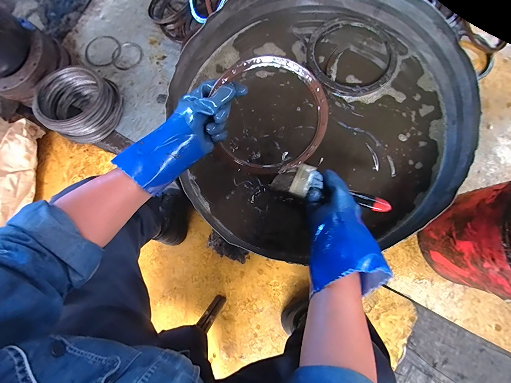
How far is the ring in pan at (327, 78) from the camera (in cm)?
55.4
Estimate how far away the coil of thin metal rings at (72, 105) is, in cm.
83.3
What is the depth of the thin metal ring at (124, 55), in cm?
95.2
